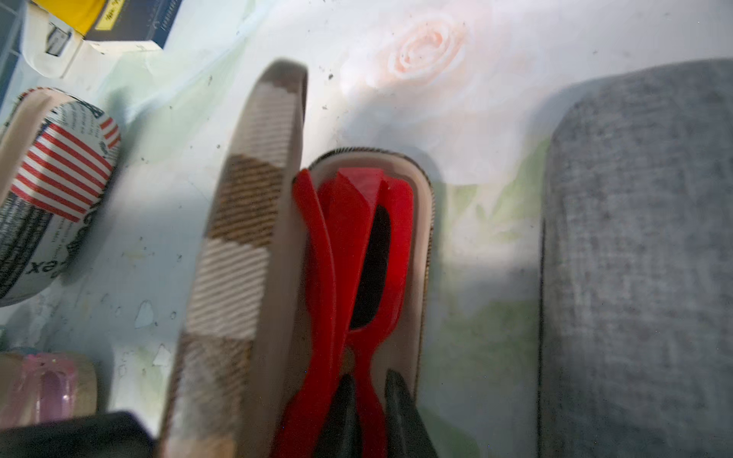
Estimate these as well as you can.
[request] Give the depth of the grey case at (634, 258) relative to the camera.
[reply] 6.5 cm.
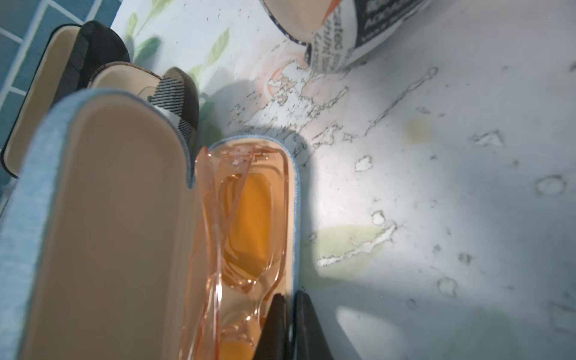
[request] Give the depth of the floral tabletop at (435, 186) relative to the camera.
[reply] 8.5 cm.
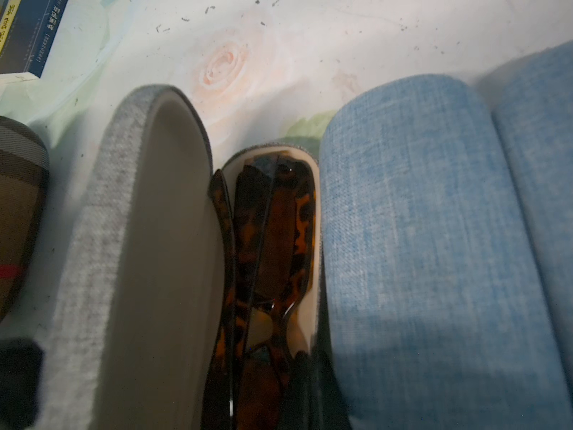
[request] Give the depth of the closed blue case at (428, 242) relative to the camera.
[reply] 6.8 cm.
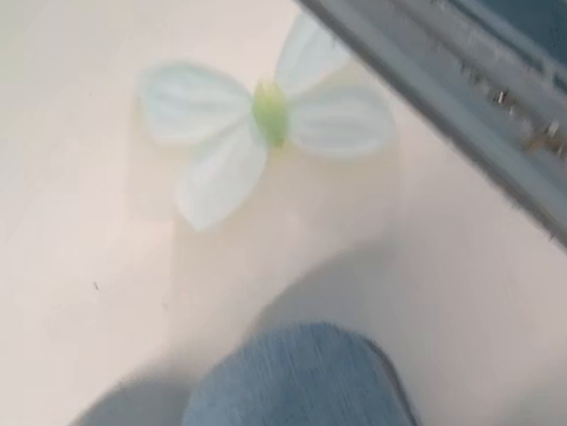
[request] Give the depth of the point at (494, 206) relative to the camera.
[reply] 18.9 cm.
